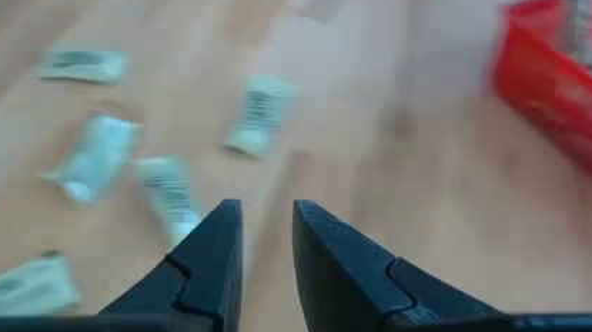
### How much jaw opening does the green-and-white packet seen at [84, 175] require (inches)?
Just about 1.1 in.

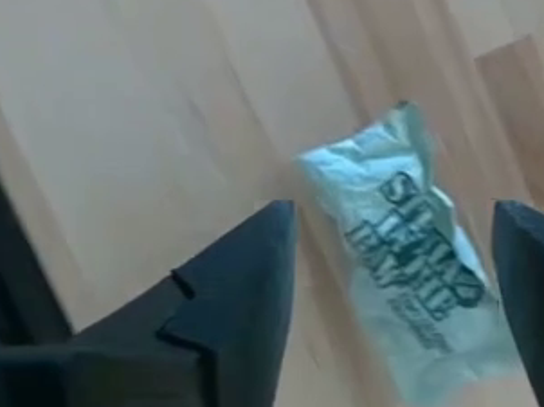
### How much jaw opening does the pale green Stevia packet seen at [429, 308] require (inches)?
Just about 1.0 in.

